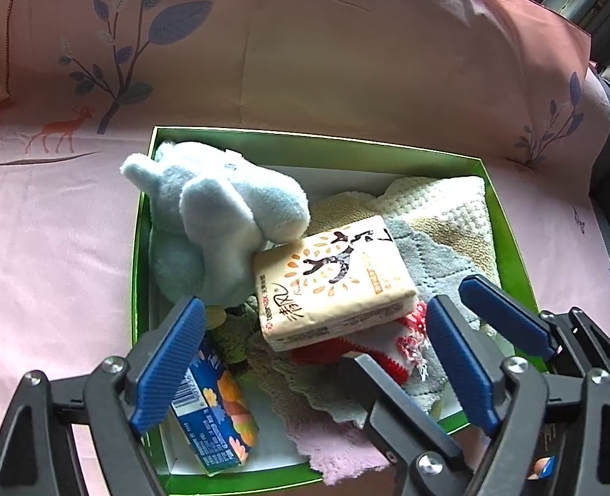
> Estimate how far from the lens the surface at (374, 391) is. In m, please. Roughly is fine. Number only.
0.10
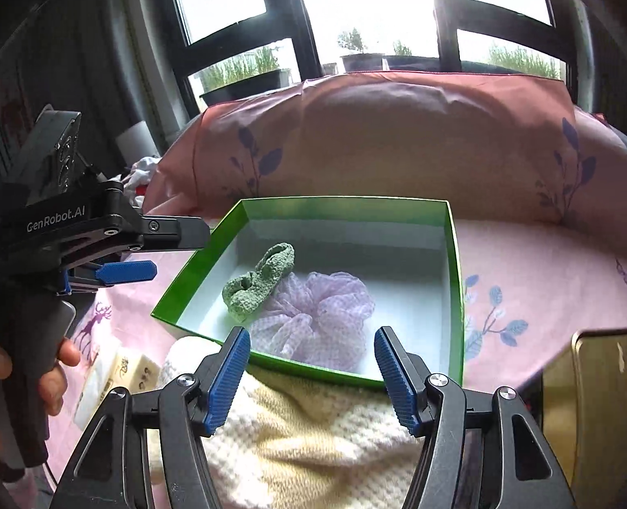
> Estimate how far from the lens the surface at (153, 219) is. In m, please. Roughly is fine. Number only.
0.10
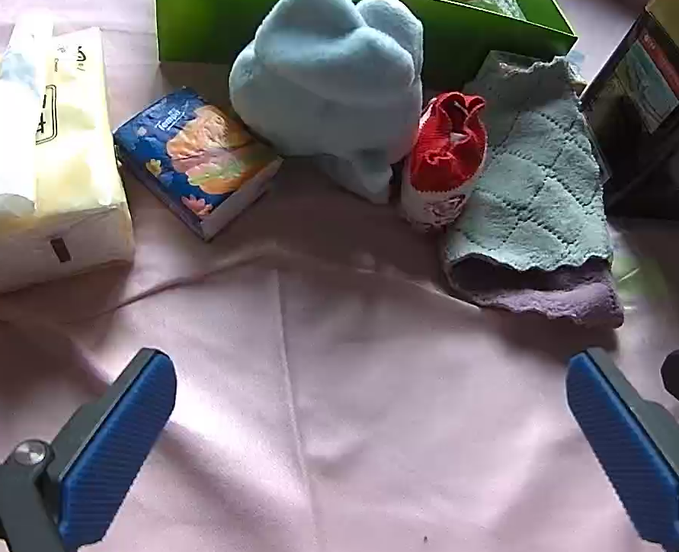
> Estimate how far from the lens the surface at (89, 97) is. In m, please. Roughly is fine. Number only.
0.18
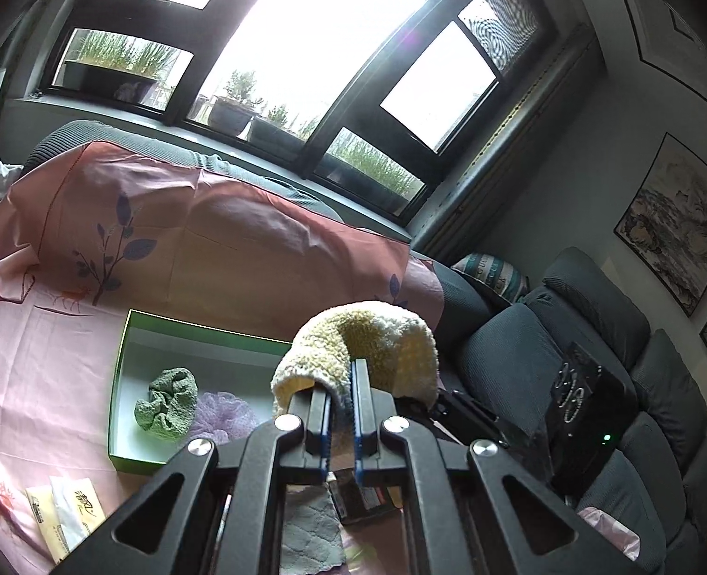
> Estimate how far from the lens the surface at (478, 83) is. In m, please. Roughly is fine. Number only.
1.08
